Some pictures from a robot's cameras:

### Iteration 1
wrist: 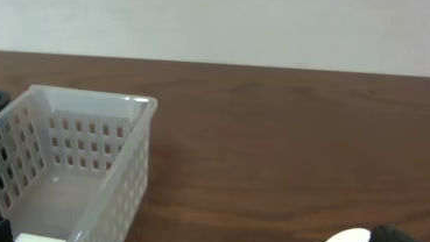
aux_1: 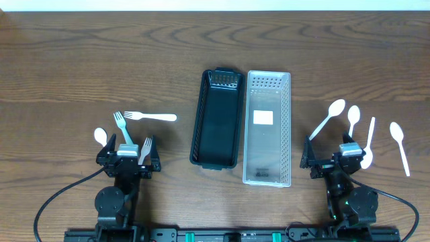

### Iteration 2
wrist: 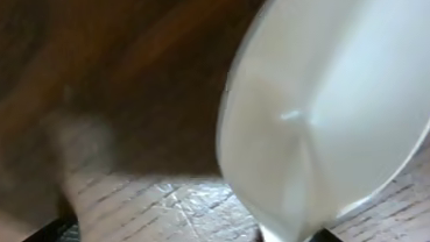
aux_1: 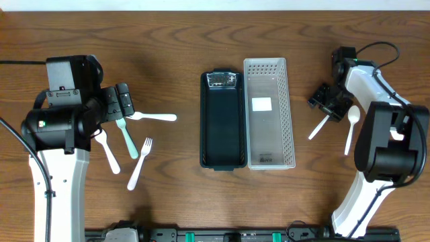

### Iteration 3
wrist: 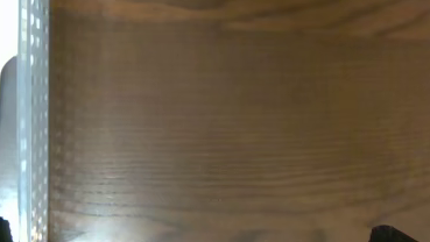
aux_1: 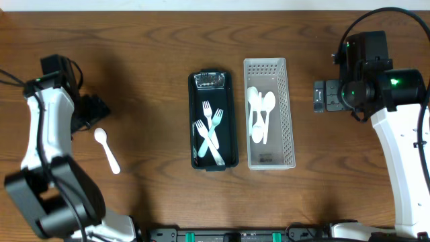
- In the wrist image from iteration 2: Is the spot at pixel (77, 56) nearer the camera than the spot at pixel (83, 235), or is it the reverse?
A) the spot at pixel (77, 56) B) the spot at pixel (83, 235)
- A
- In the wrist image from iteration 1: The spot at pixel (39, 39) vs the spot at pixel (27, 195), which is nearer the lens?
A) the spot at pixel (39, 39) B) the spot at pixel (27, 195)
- B
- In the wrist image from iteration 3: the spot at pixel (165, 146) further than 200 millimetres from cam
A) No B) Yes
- B
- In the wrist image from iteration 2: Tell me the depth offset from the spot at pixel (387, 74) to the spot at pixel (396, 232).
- 22 millimetres.
